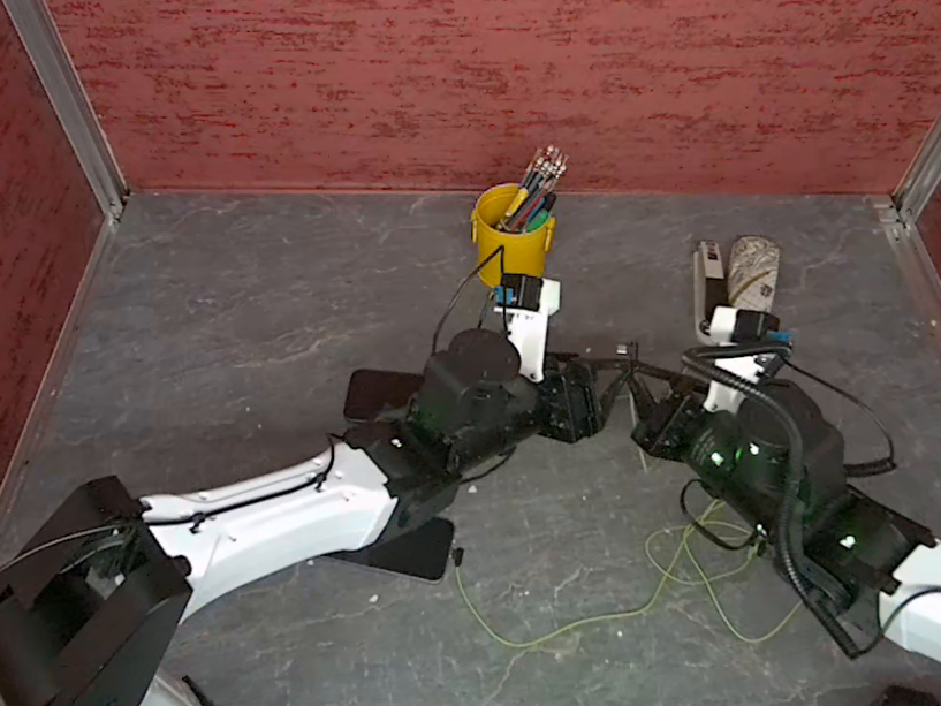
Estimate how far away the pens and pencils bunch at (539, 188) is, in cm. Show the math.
True span ≈ 11.5 cm
Edge pixels: (521, 229), (557, 146)
Apparent span = √((557 - 521)² + (229 - 146)²) = 90 px
Focal length ≈ 830 px
Depth = focal length × true span / apparent span = 830 × 11.5 / 90 = 106.1 cm
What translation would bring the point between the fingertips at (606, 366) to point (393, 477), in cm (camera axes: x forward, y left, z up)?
-19.3, 18.5, -5.9
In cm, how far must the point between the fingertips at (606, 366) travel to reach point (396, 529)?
27.5
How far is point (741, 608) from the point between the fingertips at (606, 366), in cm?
30.9
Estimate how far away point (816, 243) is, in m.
1.198
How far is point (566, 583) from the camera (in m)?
0.880
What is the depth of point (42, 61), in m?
1.060
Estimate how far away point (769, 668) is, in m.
0.830
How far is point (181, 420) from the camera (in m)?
0.994
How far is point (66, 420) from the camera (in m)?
1.020
